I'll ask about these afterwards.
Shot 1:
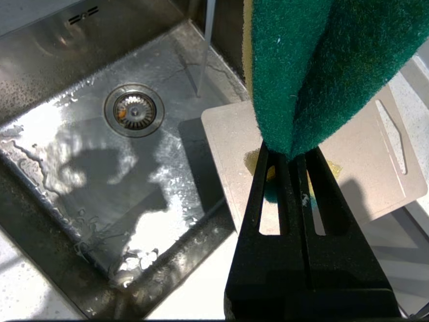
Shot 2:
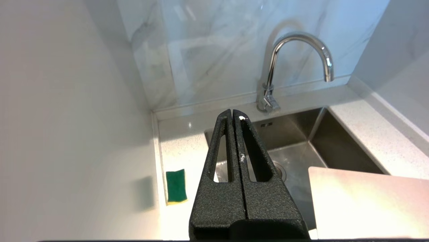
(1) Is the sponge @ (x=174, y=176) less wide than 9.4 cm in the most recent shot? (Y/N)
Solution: Y
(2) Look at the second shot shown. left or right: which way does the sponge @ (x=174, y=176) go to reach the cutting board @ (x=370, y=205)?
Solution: right
